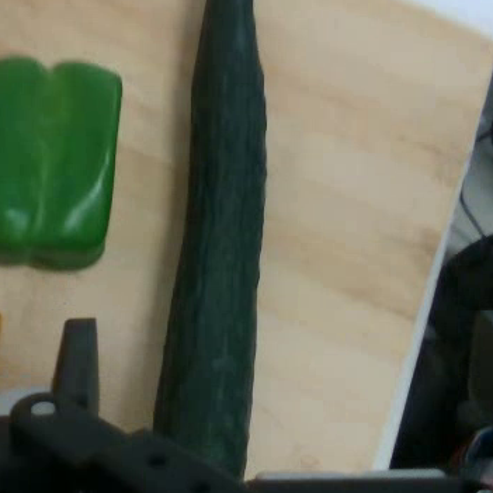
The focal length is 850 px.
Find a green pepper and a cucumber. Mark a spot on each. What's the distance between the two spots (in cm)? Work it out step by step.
Green pepper: pixel (41, 124), depth ≈ 32.0 cm
Cucumber: pixel (204, 403), depth ≈ 31.6 cm
Gap across the image ≈ 12.1 cm
Depth gap = 32.0 - 31.6 = 0.4 cm
Straight-line distance = √(gap across the image² + depth gap²) = √(12.1² + 0.4²) = 12.1 cm
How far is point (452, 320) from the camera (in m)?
0.900
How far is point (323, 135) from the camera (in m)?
0.413
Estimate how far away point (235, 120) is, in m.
0.374
